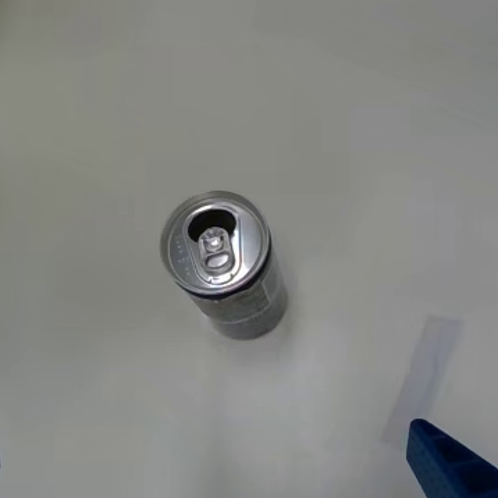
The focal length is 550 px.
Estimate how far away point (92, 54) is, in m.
0.439
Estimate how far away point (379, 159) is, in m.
0.361
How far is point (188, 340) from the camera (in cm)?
35.2
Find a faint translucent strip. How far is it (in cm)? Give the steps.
Location: (431, 373)
Endpoints: (396, 445), (446, 317)
Apparent size = √((446 - 396)² + (445 - 317)²) = 137 px
True size ≈ 8.1 cm
Depth = focal length × true size / apparent size = 550 × 8.1 / 137 = 32.5 cm
